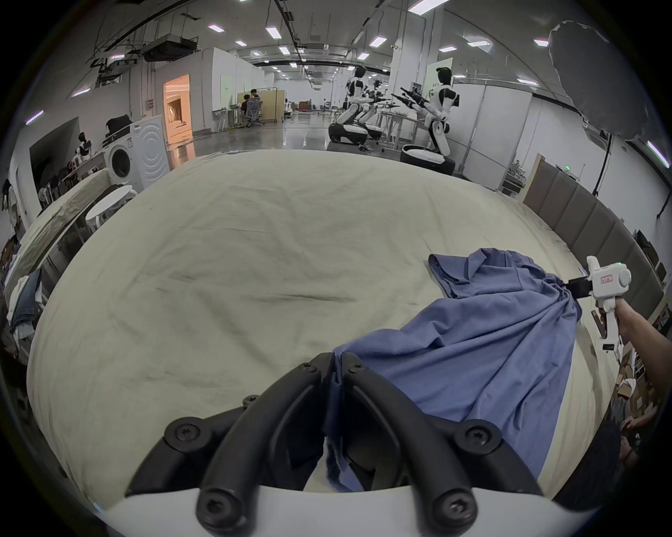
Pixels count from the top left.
Find the distance between the surface at x=415, y=119 and the camera.
Maybe 2.68 m.
How far is the surface at x=452, y=412 from where the picture was taken?
Roughly 0.13 m from the viewpoint.
Given the surface at x=281, y=196 and the surface at x=379, y=112, return the one closer to the camera.
The surface at x=281, y=196 is in front.
Work out whether the surface at x=368, y=229 or the surface at x=338, y=128 is the more distant one.
I think the surface at x=338, y=128.
Need depth of the surface at x=481, y=123 from the camera.
I'd say 2.04 m.
